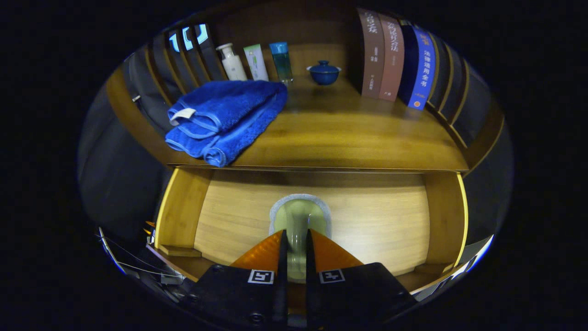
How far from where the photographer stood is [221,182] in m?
0.29

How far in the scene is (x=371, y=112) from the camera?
0.21 meters

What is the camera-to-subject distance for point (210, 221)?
0.810ft

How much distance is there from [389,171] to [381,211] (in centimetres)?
11.4

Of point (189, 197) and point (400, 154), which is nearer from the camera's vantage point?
point (400, 154)

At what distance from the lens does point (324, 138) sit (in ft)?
0.61

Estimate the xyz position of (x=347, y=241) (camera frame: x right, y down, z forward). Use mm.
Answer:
(79, 125, 204)

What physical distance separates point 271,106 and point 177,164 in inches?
7.42

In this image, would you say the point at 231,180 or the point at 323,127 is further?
the point at 231,180

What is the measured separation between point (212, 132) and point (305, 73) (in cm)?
32.4

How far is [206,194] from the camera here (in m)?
0.28

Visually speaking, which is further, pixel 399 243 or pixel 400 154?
pixel 399 243

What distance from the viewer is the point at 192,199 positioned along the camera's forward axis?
23.9 cm

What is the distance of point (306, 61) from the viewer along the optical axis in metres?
0.30

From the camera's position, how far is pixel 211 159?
15.6 centimetres

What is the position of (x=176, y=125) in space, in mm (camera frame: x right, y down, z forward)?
(-202, -89, 178)

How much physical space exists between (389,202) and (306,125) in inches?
8.02

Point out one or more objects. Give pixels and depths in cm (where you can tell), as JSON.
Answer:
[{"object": "pale green ceramic spoon", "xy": [299, 215]}, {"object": "wooden bench", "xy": [350, 133], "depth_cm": 18.5}, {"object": "open wooden drawer", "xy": [377, 221], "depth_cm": 21.3}]
